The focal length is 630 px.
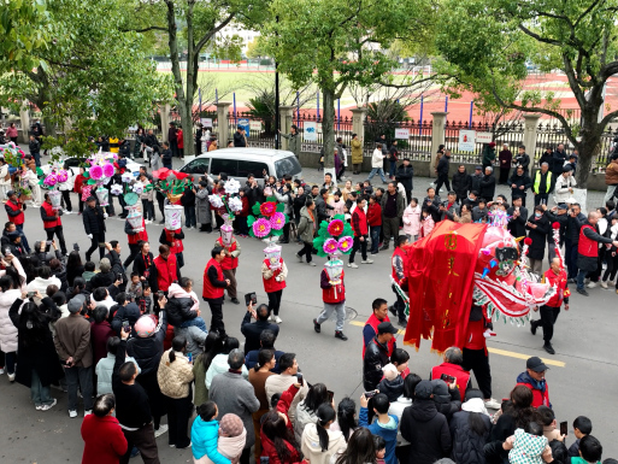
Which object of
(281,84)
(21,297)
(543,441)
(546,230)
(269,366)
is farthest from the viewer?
(281,84)

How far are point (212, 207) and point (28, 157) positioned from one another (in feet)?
17.7

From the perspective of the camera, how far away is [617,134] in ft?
59.9

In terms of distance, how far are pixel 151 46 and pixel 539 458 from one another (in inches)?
924

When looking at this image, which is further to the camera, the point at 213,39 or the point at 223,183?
the point at 213,39

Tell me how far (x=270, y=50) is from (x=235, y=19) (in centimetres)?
470

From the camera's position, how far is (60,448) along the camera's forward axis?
23.6 ft

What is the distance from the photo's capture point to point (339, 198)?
43.3ft

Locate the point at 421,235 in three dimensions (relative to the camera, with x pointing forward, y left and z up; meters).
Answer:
(13.29, -2.36, -0.08)

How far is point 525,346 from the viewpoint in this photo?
366 inches

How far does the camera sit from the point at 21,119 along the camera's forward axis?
29.4m

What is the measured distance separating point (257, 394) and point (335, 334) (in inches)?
132

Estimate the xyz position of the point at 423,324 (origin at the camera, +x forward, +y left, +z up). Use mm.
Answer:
(7872, -1426, -1155)

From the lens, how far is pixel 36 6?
5563 mm

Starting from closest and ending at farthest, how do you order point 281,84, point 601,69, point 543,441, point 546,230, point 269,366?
point 543,441
point 269,366
point 546,230
point 601,69
point 281,84

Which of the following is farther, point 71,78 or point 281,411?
point 71,78

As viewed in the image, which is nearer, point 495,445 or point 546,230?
point 495,445

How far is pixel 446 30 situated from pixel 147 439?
11973mm

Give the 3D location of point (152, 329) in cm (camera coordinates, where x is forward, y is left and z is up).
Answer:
(683, 167, -104)

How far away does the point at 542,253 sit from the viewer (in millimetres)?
11627

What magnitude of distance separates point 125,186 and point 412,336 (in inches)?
341

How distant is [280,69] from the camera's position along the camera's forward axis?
18.4 m

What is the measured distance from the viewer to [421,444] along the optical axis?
5.50 meters
